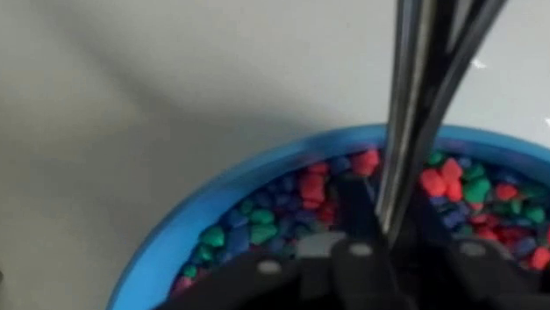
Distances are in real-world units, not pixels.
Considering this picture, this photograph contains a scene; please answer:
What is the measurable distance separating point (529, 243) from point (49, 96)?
0.547 ft

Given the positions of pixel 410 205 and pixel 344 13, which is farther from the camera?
pixel 344 13

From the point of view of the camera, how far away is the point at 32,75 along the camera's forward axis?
22.9cm

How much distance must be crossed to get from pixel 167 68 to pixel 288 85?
4.2 cm

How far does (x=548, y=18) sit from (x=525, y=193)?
63mm

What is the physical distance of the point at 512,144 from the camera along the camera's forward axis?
0.151m

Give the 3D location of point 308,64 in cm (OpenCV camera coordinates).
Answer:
(1.1, -3.0, 21.7)

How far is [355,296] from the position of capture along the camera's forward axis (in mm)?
105

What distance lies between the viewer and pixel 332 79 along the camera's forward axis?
0.217 meters

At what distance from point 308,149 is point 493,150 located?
0.045 meters

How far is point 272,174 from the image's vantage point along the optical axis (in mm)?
176

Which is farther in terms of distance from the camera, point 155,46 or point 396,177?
point 155,46

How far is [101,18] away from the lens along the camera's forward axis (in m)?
0.220

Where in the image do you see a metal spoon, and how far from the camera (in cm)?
(434,47), 11.9 cm

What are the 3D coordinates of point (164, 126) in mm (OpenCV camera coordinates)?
(-40, -10, 229)

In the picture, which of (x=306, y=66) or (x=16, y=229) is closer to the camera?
(x=306, y=66)

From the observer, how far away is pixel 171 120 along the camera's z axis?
228 millimetres

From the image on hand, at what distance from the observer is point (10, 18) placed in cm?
22.4
